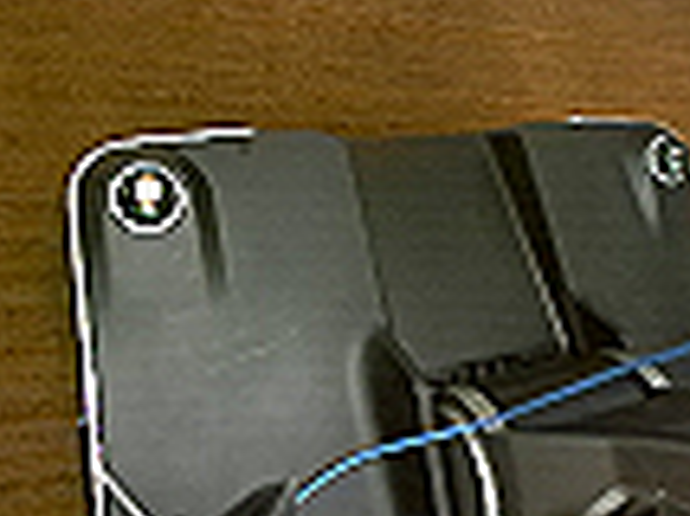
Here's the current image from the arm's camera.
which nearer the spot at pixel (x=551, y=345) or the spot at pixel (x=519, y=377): The spot at pixel (x=519, y=377).
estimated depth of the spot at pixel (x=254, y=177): 484 mm.
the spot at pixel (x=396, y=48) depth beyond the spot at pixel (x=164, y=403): 264 mm.
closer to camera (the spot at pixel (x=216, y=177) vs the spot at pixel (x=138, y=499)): The spot at pixel (x=138, y=499).
